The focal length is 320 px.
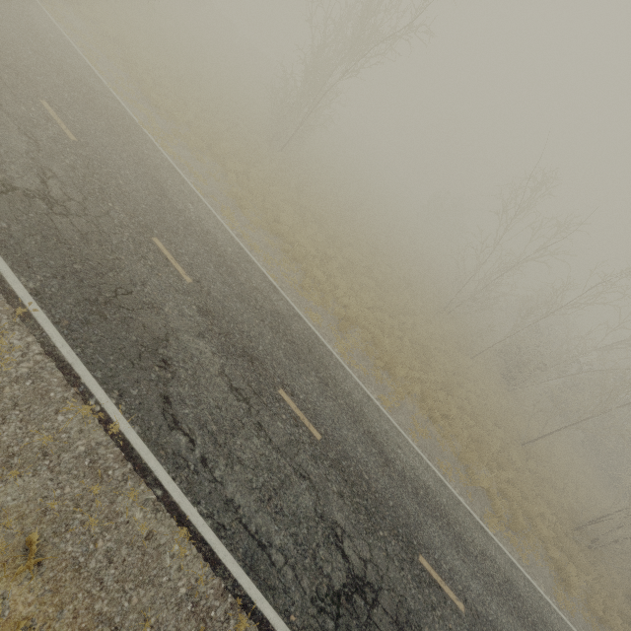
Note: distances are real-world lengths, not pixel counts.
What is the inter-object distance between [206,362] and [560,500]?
69.7 feet

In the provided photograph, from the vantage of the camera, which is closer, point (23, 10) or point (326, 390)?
point (326, 390)

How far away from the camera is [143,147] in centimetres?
1212

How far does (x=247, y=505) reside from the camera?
6.55 metres

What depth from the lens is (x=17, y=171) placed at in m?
7.83

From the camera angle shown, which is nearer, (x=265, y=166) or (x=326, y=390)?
(x=326, y=390)

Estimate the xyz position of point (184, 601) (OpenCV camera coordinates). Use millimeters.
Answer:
(-2146, 4706, 5184)

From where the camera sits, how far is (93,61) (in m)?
13.7

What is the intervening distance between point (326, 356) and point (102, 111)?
12326mm

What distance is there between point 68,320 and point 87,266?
1.62 m

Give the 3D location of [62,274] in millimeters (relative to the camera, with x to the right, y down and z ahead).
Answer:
(-5611, -908, 7000)

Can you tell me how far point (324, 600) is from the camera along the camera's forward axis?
251 inches

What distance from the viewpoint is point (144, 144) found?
1230cm

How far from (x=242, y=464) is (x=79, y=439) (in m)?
3.11

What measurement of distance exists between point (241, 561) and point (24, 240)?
808 cm

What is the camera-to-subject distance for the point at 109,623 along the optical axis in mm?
4535

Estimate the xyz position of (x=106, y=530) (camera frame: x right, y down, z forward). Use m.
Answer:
(-3.37, 3.48, 5.10)

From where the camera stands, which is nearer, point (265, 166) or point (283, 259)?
point (283, 259)

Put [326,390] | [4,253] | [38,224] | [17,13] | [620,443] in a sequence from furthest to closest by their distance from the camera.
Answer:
[620,443]
[17,13]
[326,390]
[38,224]
[4,253]

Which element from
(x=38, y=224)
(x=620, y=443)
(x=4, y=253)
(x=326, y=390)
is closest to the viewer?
(x=4, y=253)

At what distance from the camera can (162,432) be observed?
6.36 meters

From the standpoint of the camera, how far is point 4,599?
4086 mm
